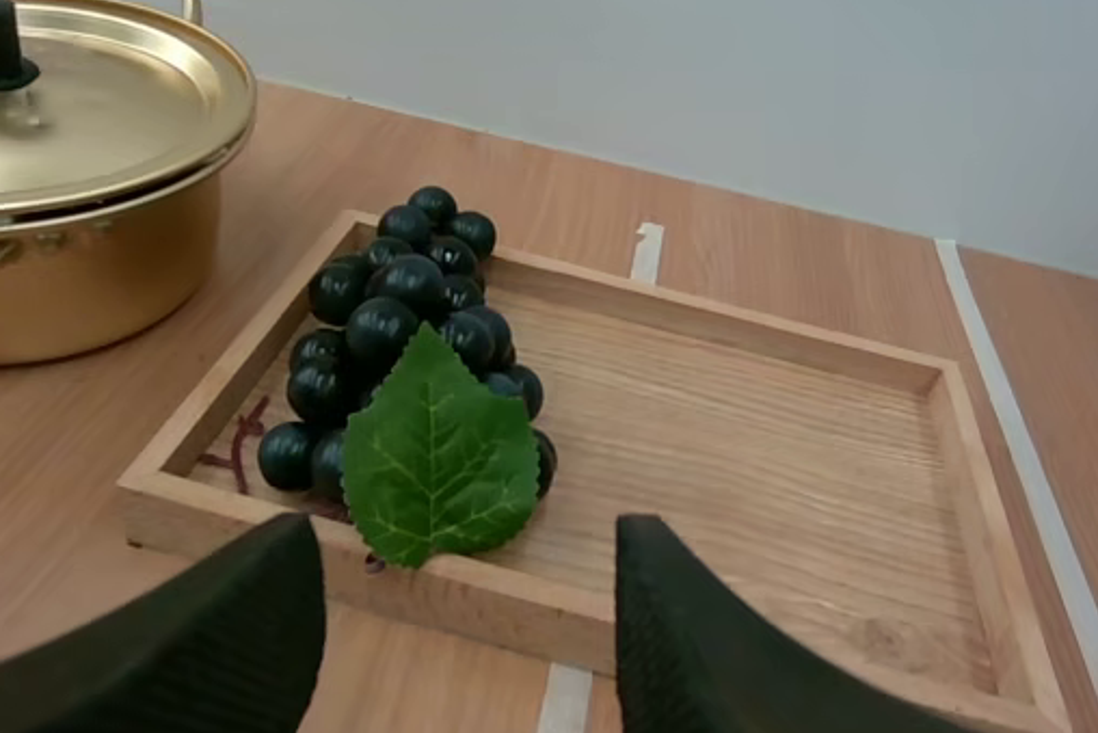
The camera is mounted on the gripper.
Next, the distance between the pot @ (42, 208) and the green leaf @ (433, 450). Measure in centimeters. 13.4 centimeters.
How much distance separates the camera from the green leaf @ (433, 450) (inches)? 8.7 inches.
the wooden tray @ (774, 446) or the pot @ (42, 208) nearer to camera The pot.
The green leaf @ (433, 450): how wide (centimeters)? 5.4 centimeters.
